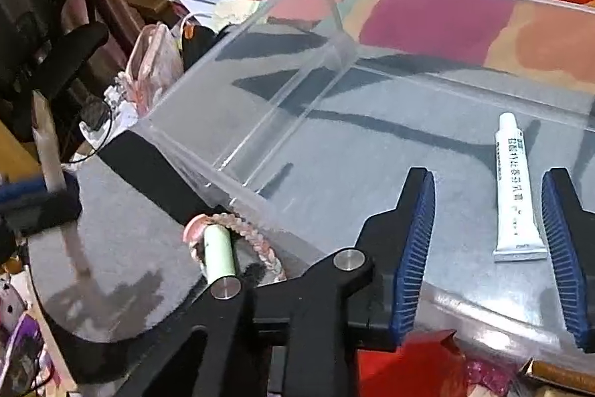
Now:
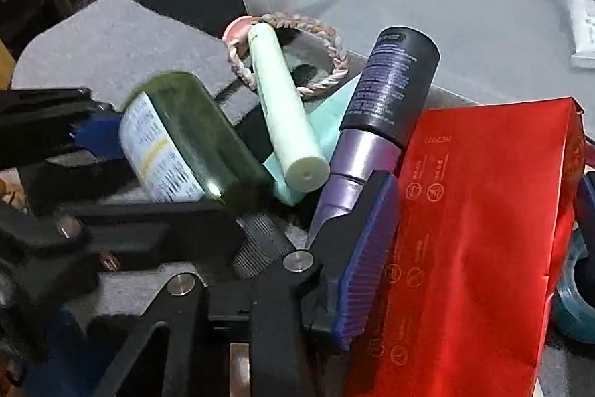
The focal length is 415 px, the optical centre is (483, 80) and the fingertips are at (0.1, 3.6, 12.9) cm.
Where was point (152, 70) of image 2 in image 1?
[134, 255]
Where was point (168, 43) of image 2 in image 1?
[144, 224]
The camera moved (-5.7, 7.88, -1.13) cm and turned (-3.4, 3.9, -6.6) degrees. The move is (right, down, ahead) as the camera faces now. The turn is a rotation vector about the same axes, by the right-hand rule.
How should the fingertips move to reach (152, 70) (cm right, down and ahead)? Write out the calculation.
Same point in image 1: (134, 255)
Lens distortion: too large to triangulate
Depth by eye ≈ 17.4 cm
Right of the camera ≈ -18.1 cm
Down from the camera ≈ -0.5 cm
Offset = (right, down, depth) - fingertips = (-18.1, -0.5, 17.4) - (0.1, 3.6, 12.9) = (-18.2, -4.1, 4.5) cm
Between the fingers? no
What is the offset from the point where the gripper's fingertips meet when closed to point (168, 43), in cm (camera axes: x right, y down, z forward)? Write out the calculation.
Same point in image 1: (144, 224)
Lens distortion: too large to triangulate
Depth by eye ≈ 18.9 cm
Right of the camera ≈ -18.3 cm
Down from the camera ≈ -2.2 cm
Offset = (right, down, depth) - fingertips = (-18.3, -2.2, 18.9) - (0.1, 3.6, 12.9) = (-18.4, -5.8, 6.0) cm
Between the fingers? no
